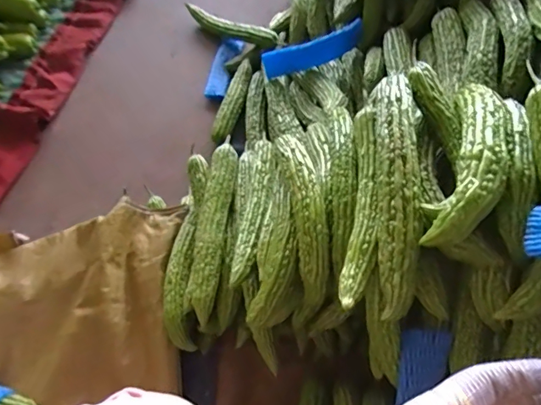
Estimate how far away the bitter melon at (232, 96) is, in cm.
103.9
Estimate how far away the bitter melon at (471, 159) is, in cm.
47.6
